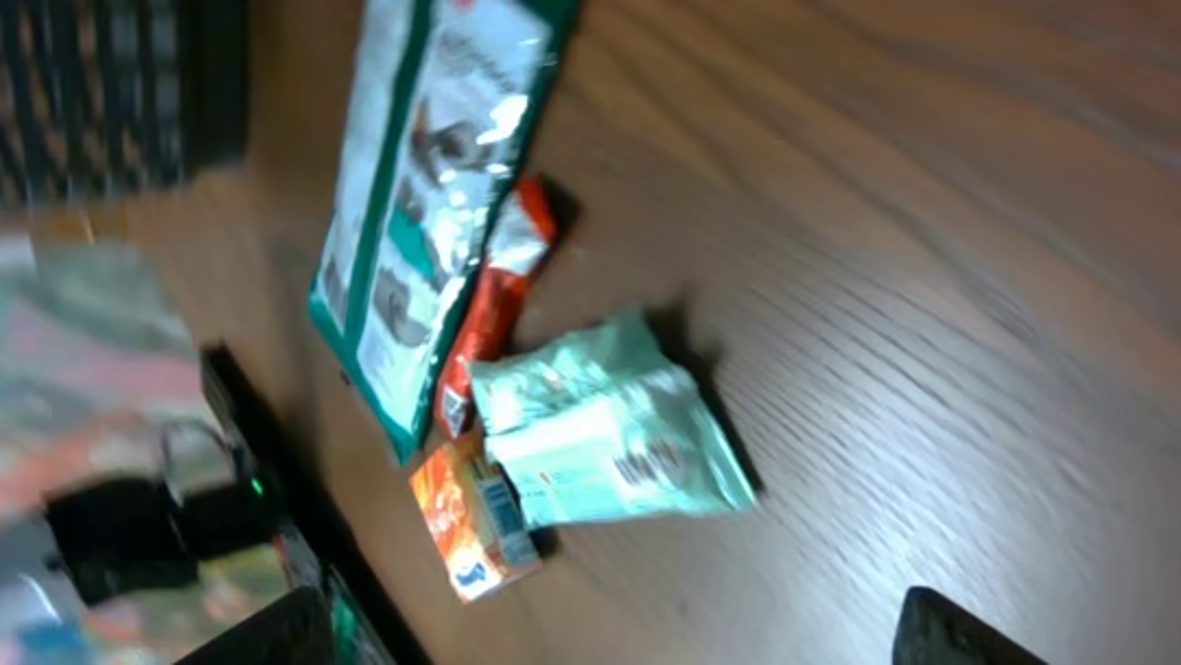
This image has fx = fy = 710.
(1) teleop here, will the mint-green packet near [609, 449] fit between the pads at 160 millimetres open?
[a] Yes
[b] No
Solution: a
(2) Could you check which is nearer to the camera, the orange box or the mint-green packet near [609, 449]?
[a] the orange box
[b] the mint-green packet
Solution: b
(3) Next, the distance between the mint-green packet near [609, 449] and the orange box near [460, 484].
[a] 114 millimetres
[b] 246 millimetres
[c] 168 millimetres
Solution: a
